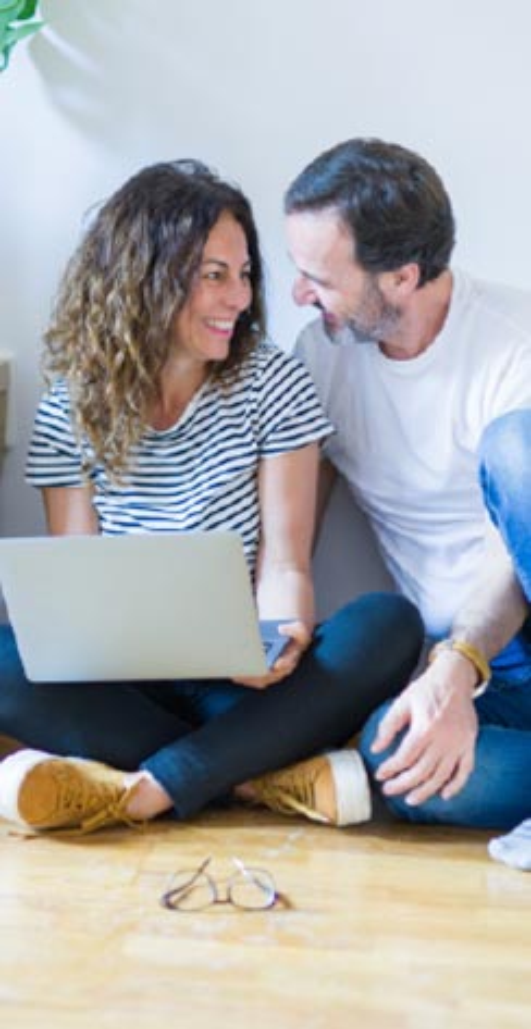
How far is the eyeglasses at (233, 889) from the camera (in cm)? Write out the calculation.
Edges: (160, 900), (289, 902)
Actual size ~ 12.1 cm
Size in the image = sqrt((289 - 160)**2 + (902 - 900)**2) = 129 px
Focal length ~ 1580 px
Depth = focal length * actual size / size in the image = 1580 * 12.1 / 129 = 148.2 cm
